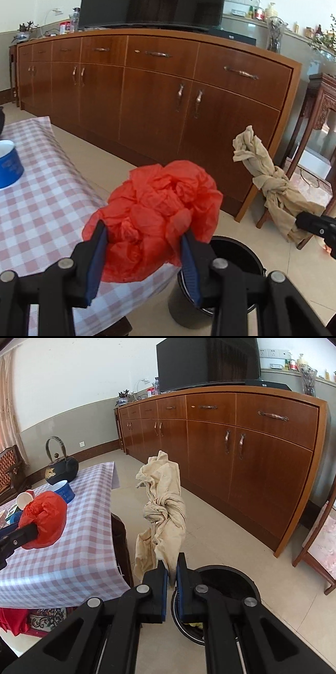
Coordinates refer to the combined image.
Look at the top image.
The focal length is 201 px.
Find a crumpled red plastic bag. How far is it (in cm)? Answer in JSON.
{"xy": [157, 214], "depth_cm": 10.3}
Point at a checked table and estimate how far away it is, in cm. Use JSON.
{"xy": [0, 214], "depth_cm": 22.5}
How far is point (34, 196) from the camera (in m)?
0.263
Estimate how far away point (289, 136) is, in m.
0.929
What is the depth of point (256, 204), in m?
1.018
